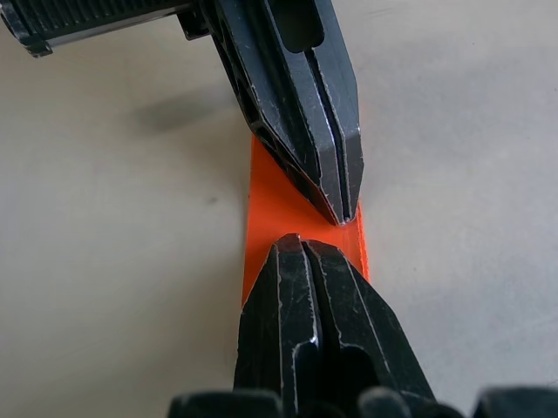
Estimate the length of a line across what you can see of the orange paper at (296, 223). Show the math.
Real span ≈ 3.6 cm
Edge pixels: (248, 220), (362, 228)
Apparent span = √((362 − 248)² + (228 − 220)²) = 114 px
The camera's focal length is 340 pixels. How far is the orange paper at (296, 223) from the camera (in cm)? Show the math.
Depth = focal length × real span ÷ apparent span = 340 × 3.6 ÷ 114 = 10.7 cm
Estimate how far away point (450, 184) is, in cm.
11.5
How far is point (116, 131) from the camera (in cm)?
12.7
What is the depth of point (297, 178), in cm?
10.6
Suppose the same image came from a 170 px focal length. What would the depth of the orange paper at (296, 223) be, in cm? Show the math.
Depth = focal length × real span ÷ apparent span = 170 × 3.6 ÷ 114 = 5.4 cm
